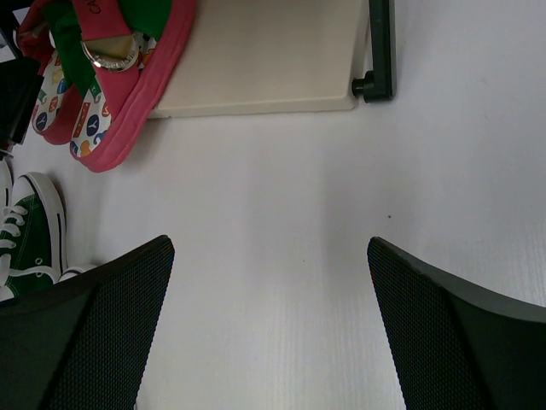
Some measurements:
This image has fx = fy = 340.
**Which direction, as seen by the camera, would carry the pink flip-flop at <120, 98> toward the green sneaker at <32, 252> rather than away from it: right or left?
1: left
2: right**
1

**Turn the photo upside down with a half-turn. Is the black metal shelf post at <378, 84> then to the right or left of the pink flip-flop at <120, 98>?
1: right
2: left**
2

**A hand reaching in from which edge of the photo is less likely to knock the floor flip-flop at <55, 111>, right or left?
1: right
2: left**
1

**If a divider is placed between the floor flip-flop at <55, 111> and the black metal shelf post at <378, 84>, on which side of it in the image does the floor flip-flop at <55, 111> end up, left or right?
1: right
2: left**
2

